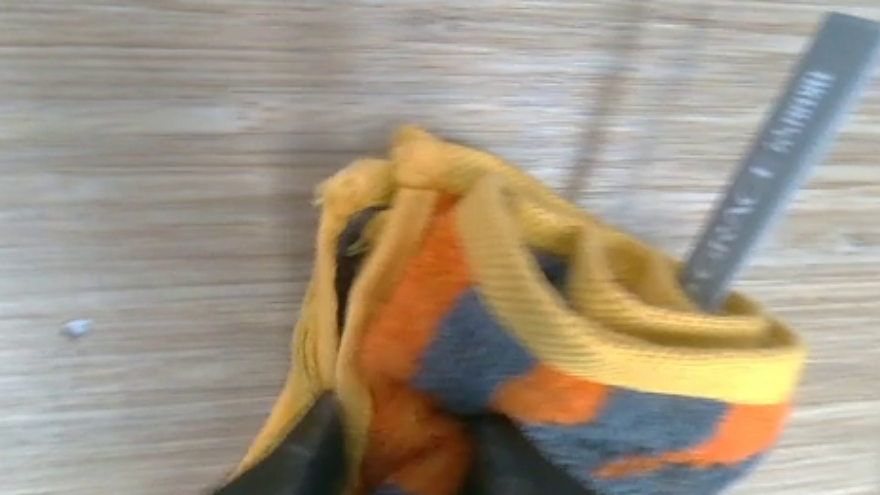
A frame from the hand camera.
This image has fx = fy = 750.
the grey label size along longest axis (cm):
5.1
